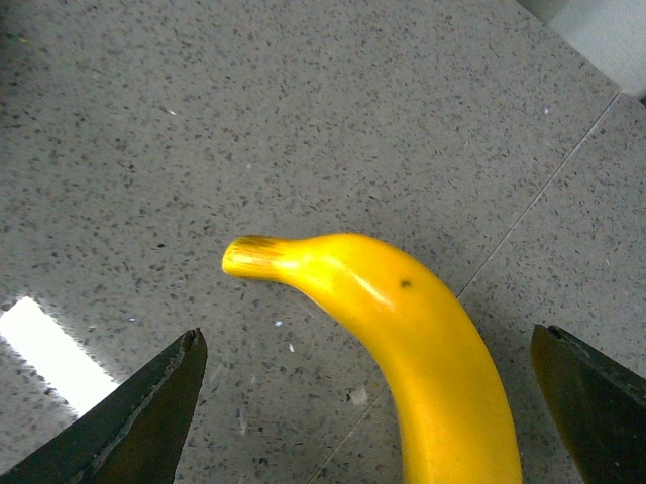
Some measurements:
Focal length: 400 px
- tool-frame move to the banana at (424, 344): 2.5 cm right, then 2.5 cm down, then 2.3 cm forward
